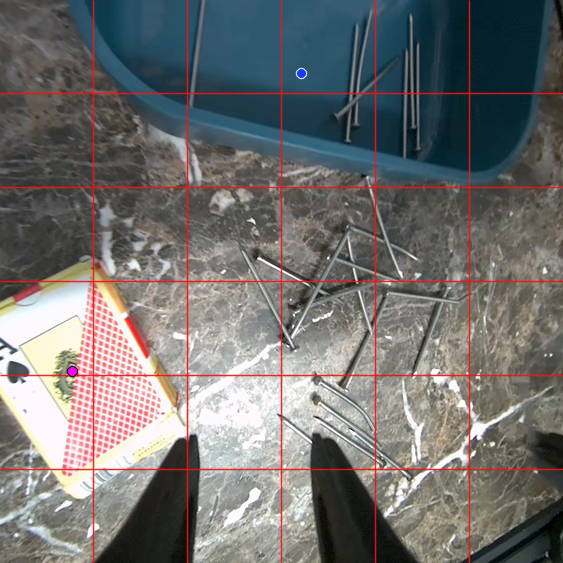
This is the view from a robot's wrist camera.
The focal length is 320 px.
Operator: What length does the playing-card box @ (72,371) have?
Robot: 10.2 centimetres
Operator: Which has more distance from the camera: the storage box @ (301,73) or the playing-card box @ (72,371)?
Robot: The storage box
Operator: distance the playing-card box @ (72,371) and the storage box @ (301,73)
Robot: 21.2 centimetres
